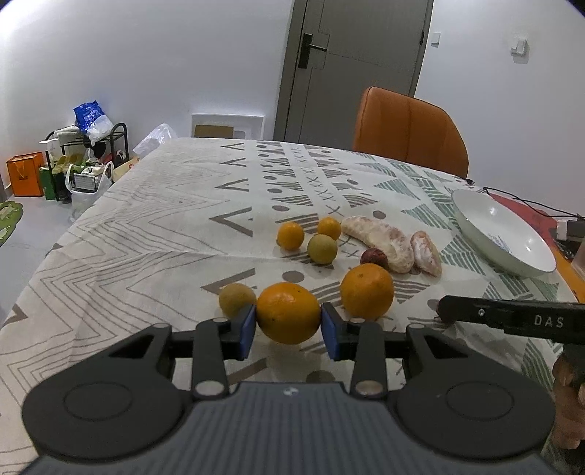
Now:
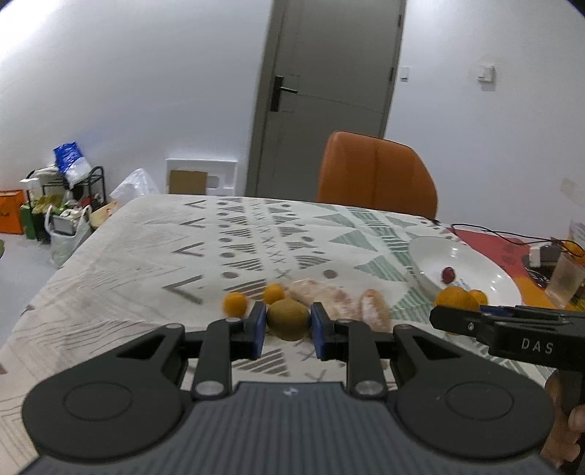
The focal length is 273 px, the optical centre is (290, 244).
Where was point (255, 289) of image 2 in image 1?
[307, 223]
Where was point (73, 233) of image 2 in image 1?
[95, 189]
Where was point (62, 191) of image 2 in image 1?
[83, 149]
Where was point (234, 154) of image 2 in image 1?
[261, 109]
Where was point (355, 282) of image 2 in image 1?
[405, 224]
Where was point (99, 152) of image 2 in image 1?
[119, 111]
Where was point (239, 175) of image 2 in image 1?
[266, 130]
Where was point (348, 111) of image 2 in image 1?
[378, 72]
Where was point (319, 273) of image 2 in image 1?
[368, 212]
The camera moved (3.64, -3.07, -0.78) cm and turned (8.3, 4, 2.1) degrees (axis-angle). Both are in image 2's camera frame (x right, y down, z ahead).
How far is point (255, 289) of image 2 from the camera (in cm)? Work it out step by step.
Same point in image 1: (307, 223)
Lens distortion: small
Without the rotation = (307, 223) rotated by (-8.3, -4, -2.1) degrees = (288, 262)
Parallax in x = 288 - 255 = 33 px
Pixels from centre = 288 - 290 = -2 px
Depth = (focal length * move right - pixels from centre * move ahead) / parallax = (273 * 3.64 - (-2) * (-0.78)) / 33 = (993.72 - 1.56) / 33 = 992.16 / 33 = 30.1 cm
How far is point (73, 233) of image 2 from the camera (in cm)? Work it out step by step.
Same point in image 1: (95, 189)
Lens distortion: too large to triangulate
Depth ≈ 120.6 cm
